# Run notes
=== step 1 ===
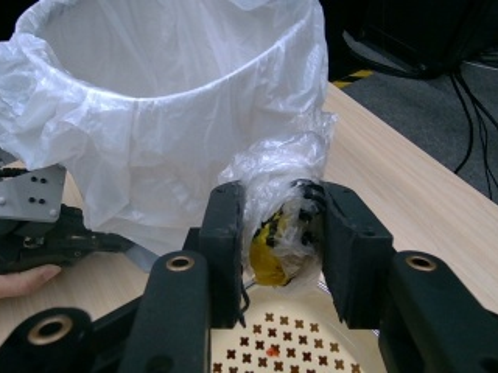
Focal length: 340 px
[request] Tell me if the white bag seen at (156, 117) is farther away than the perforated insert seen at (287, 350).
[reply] No.
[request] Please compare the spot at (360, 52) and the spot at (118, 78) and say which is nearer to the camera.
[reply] Between the spot at (360, 52) and the spot at (118, 78), the one that comes first in depth is the spot at (118, 78).
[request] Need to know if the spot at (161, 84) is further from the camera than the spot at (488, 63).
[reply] No.
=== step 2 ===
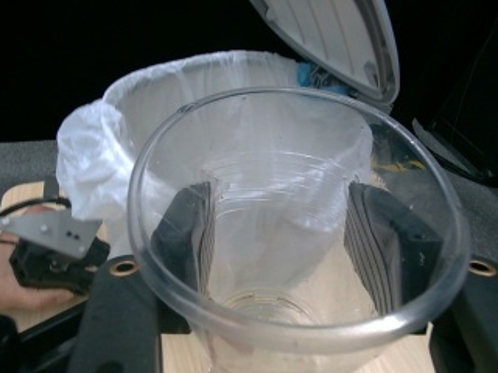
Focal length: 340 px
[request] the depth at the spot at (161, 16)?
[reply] Measured from the camera, the spot at (161, 16) is 100.4 cm away.
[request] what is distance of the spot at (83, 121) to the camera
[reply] The range from the camera to the spot at (83, 121) is 26.7 cm.
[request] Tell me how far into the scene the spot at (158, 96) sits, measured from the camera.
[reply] The spot at (158, 96) appears at a camera distance of 32.9 cm.
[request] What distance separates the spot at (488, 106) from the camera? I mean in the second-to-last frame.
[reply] The spot at (488, 106) sits 151.1 cm from the camera.
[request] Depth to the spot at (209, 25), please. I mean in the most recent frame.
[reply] The spot at (209, 25) lies at roughly 104.2 cm from the camera.
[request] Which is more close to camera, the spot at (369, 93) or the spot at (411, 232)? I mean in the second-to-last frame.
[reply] Of the spot at (369, 93) and the spot at (411, 232), the one in front from the camera's view is the spot at (411, 232).
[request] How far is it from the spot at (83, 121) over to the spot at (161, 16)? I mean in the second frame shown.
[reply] Going straight from the spot at (83, 121) to the spot at (161, 16) covers 87.8 cm.
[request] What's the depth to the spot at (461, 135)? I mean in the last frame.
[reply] Looking through the camera, the spot at (461, 135) is about 159.1 cm away.
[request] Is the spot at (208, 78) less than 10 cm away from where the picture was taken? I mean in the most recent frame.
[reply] No.
